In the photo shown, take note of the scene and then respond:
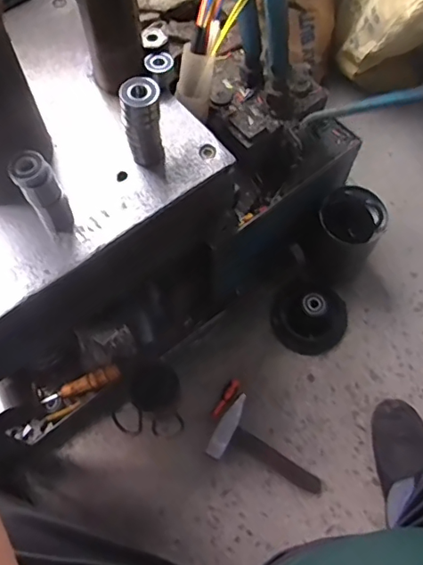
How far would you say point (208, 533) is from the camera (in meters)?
0.86

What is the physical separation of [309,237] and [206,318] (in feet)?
0.86

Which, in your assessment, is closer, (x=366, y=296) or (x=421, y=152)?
(x=366, y=296)

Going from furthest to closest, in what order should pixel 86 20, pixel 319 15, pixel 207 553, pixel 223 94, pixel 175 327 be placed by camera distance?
pixel 319 15 → pixel 175 327 → pixel 207 553 → pixel 223 94 → pixel 86 20

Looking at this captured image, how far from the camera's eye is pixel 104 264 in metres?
0.91

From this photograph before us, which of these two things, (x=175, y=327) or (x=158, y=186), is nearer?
(x=158, y=186)

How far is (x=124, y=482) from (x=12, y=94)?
647 millimetres

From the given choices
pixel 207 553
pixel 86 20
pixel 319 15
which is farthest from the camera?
pixel 319 15

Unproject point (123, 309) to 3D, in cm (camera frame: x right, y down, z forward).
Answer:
(-15.8, 4.9, 93.2)

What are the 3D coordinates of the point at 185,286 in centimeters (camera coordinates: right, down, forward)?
(-4.7, 0.7, 94.7)

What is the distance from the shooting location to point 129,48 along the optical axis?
0.62m

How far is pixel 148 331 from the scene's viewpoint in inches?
37.33

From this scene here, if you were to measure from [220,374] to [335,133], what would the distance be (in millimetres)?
466

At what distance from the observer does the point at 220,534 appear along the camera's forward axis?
2.807 feet

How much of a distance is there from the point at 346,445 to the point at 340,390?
0.318ft

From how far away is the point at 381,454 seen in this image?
2.793 ft

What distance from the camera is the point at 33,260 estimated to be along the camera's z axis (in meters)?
0.55

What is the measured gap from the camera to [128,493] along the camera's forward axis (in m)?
0.88

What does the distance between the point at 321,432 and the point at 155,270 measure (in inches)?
16.29

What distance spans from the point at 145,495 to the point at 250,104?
64.8 centimetres

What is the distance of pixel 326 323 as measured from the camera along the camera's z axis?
99.9cm

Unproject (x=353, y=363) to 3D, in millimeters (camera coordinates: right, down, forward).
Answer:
(269, 152, 982)

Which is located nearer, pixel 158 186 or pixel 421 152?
pixel 158 186
